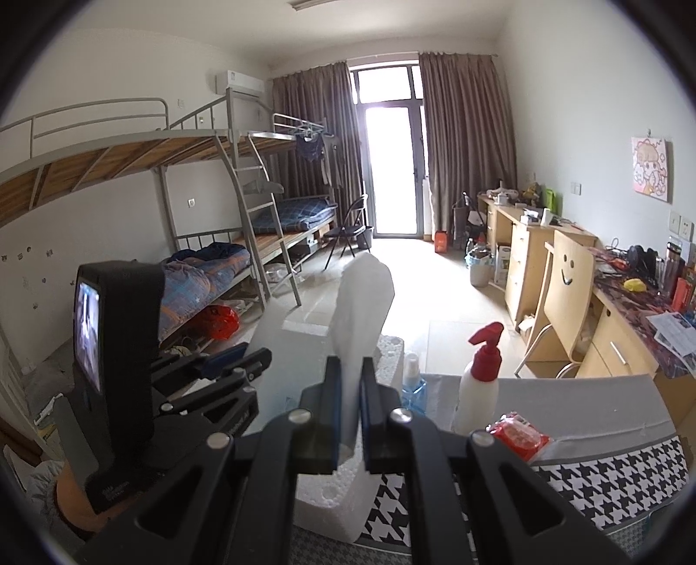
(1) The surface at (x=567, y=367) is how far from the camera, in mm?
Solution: 796 millimeters
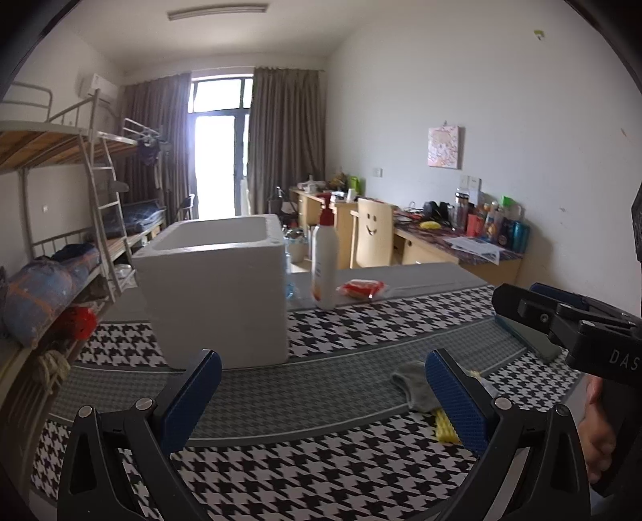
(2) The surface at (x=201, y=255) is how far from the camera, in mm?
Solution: 219 millimeters
